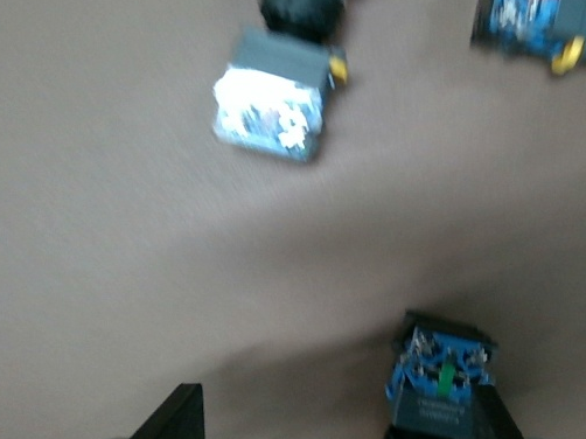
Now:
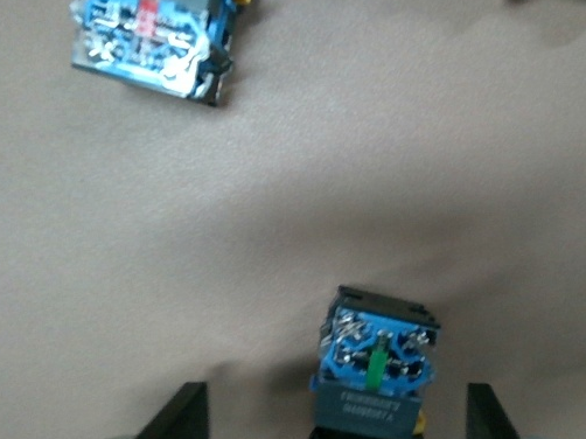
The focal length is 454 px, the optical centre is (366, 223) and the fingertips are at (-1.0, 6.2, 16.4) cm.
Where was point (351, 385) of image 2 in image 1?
[425, 393]
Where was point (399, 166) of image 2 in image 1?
[456, 208]
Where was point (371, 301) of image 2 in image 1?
[441, 323]
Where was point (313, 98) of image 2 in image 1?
[386, 154]
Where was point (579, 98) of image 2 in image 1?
out of view
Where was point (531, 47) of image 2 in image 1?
[568, 115]
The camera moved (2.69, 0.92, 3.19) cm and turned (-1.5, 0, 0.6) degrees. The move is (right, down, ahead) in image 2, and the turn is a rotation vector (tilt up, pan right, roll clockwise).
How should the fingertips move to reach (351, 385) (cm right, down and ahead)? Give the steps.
In image 1: (425, 393)
Lens distortion: small
Corrected for the turn = (425, 393) rotated by (1.5, 0, -0.6) degrees = (426, 379)
Disparity in x = 426 − 351 = 75 px
Pixels from centre = 426 − 366 = 60 px
Depth = (focal length × move right − pixels from centre × move ahead) ÷ disparity = (454 × 2.69 − 60 × 3.19) ÷ 75 = (1221.26 − 191.4) ÷ 75 = 1029.86 ÷ 75 = 13.7 cm
Right of the camera = (x − centre x) × depth ÷ focal length = (351 − 366) × 13.7 ÷ 454 = -0.5 cm
Down from the camera = (y − centre y) × depth ÷ focal length = (385 − 223) × 13.7 ÷ 454 = 4.9 cm
From the fingertips = (right, down, depth) − fingertips = (-0.5, 4.9, 13.7) − (-1.0, 6.2, 16.4) = (0.5, -1.3, -2.7) cm
Would closing now pinch that exact spot? maybe
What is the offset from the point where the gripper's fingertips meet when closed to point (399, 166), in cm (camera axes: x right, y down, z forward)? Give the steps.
In image 1: (456, 208)
Lens distortion: small
Corrected for the turn = (456, 208) rotated by (1.5, 0, -0.6) degrees = (456, 195)
Disparity in x = 456 − 399 = 57 px
Pixels from centre = 456 − 366 = 90 px
Depth = (focal length × move right − pixels from centre × move ahead) ÷ disparity = (454 × 2.69 − 90 × 3.19) ÷ 57 = (1221.26 − 287.1) ÷ 57 = 934.16 ÷ 57 = 16.4 cm
Right of the camera = (x − centre x) × depth ÷ focal length = (399 − 366) × 16.4 ÷ 454 = 1.2 cm
Down from the camera = (y − centre y) × depth ÷ focal length = (166 − 223) × 16.4 ÷ 454 = -2.1 cm
From the fingertips = (right, down, depth) − fingertips = (1.2, -2.1, 16.4) − (-1.0, 6.2, 16.4) = (2.2, -8.3, 0.0) cm
Would closing now pinch that exact spot? no
